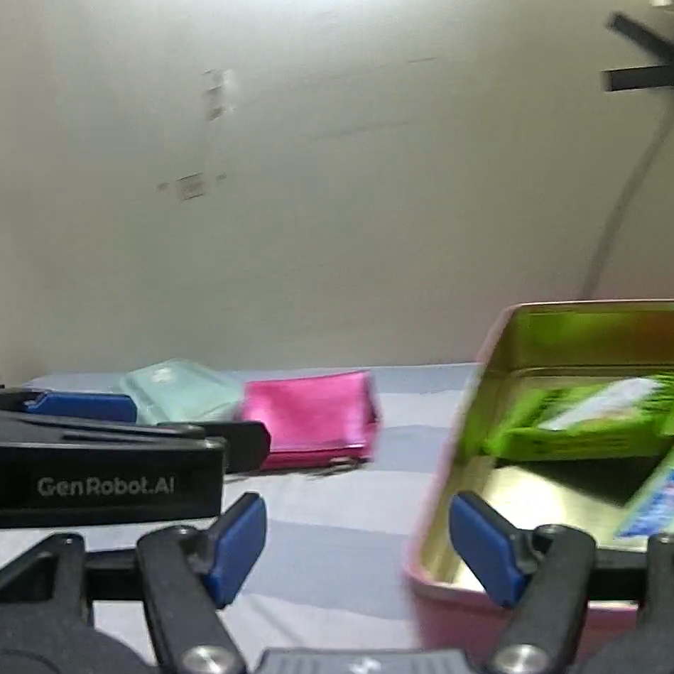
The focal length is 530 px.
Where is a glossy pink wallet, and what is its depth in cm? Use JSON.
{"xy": [322, 422], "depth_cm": 35.1}
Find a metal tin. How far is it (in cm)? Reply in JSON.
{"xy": [542, 345], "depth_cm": 37.6}
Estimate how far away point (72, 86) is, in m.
0.459
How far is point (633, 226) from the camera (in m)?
0.373
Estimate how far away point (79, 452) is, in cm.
10.1
